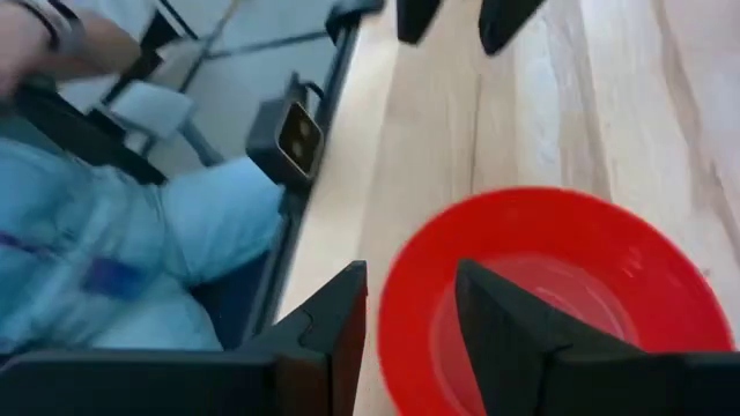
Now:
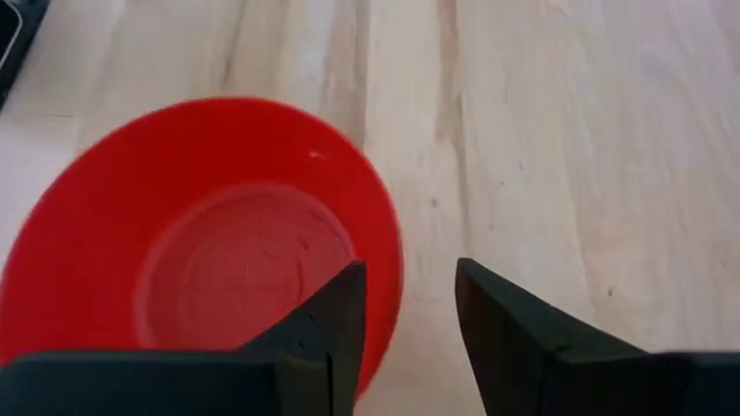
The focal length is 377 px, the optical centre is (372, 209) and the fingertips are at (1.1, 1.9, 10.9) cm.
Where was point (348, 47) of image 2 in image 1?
[580, 131]
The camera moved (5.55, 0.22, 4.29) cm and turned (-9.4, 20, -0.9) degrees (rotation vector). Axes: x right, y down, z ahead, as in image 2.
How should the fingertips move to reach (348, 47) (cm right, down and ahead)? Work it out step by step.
Match in image 1: (580, 131)
Lens distortion: small
With the camera's turn undone = (580, 131) rotated by (9.4, -20, 0.9) degrees = (438, 79)
Disparity in x = 438 - 348 = 90 px
Pixels from centre = 438 - 372 = 66 px
Depth = (focal length · move right - pixels from centre · move ahead) / disparity = (377 · 5.55 - 66 · 4.29) / 90 = (2092.35 - 283.14) / 90 = 1809.21 / 90 = 20.1 cm
Right of the camera = (x - centre x) · depth / focal length = (348 - 372) · 20.1 / 377 = -1.3 cm
Down from the camera = (y - centre y) · depth / focal length = (47 - 209) · 20.1 / 377 = -8.6 cm
Offset = (right, down, depth) - fingertips = (-1.3, -8.6, 20.1) - (1.1, 1.9, 10.9) = (-2.4, -10.5, 9.2) cm
Would the fingertips close on that exact spot? no
